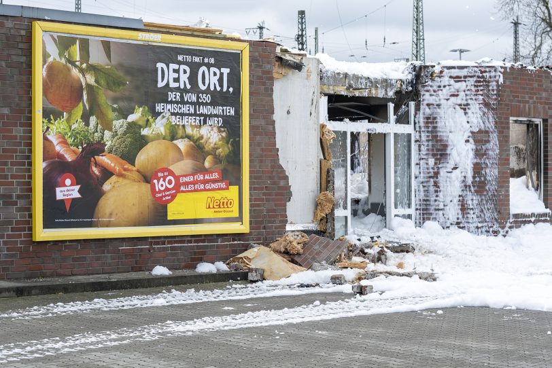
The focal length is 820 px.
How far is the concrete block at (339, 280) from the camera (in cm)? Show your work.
Edge pixels: (330, 280), (346, 280)
Actual size ~ 25.4 cm
Apparent size = 346 - 330 = 16 px
Distance = focal length * actual size / apparent size = 820 * 25.4 / 16 = 1301.8 cm
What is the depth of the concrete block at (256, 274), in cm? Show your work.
Edge pixels: (247, 274), (263, 274)
Actual size ~ 27.2 cm
Apparent size = 263 - 247 = 16 px
Distance = focal length * actual size / apparent size = 820 * 27.2 / 16 = 1394.0 cm
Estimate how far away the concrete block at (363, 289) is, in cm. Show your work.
Edge pixels: (352, 288), (372, 290)
Actual size ~ 31.0 cm
Apparent size = sqrt((372 - 352)**2 + (290 - 288)**2) = 20 px
Distance = focal length * actual size / apparent size = 820 * 31.0 / 20 = 1271.0 cm
